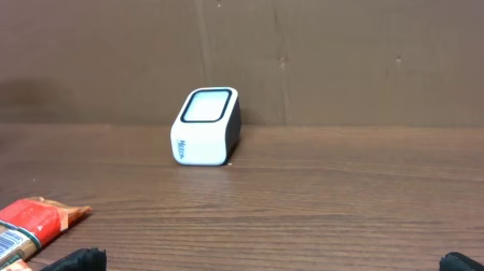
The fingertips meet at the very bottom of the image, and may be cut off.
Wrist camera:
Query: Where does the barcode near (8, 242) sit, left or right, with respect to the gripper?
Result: It's left for the barcode near (8, 242).
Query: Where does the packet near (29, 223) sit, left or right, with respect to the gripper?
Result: It's left for the packet near (29, 223).
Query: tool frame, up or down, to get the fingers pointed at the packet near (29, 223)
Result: It's down in the gripper's frame.
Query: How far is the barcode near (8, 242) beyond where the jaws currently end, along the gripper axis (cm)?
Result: Approximately 21.7 cm.
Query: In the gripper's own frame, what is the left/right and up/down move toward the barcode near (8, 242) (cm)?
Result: Go 28.3 cm left and 18.2 cm down.
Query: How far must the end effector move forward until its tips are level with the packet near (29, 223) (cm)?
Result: About 24.7 cm, forward only.
